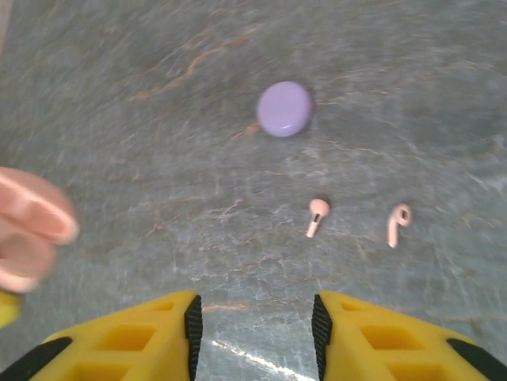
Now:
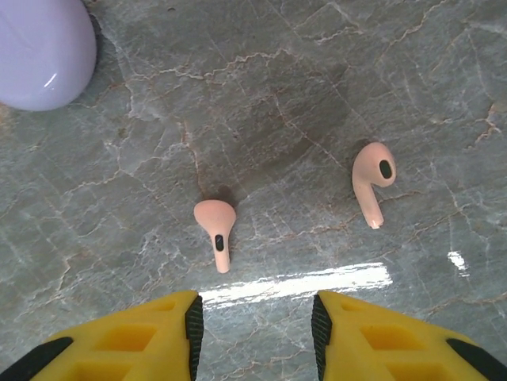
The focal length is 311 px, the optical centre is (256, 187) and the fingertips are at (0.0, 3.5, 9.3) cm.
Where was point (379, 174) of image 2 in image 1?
[400, 215]
